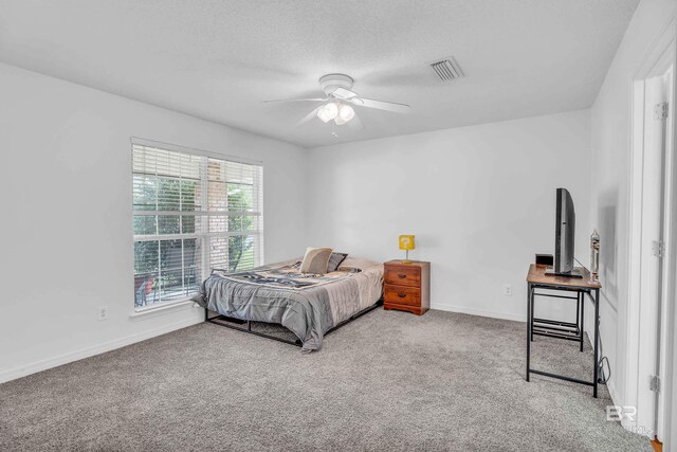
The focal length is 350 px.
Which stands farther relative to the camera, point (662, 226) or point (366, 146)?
point (366, 146)

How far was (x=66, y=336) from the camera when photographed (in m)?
3.11

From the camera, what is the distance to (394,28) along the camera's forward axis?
7.18ft

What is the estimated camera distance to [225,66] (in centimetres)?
275

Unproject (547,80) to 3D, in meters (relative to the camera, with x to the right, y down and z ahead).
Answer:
(1.84, -1.28, 3.07)

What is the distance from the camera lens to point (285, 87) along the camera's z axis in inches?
124

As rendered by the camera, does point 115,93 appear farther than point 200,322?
No

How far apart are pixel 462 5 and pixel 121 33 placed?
84.3 inches

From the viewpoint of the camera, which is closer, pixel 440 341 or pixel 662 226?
pixel 662 226

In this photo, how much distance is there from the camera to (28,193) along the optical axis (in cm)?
289

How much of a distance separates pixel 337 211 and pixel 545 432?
4.14 meters

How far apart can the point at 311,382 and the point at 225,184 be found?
293 cm

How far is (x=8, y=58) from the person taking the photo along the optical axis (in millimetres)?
2658

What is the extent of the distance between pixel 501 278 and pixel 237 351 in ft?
10.6

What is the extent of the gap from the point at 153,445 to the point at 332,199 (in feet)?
14.0

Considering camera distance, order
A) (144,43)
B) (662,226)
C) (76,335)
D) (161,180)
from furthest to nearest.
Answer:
(161,180), (76,335), (144,43), (662,226)

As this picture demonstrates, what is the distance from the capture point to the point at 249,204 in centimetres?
500

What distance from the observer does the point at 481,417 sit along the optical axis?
2203mm

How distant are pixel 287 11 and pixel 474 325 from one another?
3.69 metres

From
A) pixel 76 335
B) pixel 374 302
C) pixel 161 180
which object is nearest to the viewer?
pixel 76 335

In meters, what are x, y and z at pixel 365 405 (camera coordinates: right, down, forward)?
(0.18, 1.21, 2.36)

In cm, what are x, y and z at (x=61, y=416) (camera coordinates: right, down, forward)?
(-179, 123, 225)

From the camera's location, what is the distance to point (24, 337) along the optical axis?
113 inches
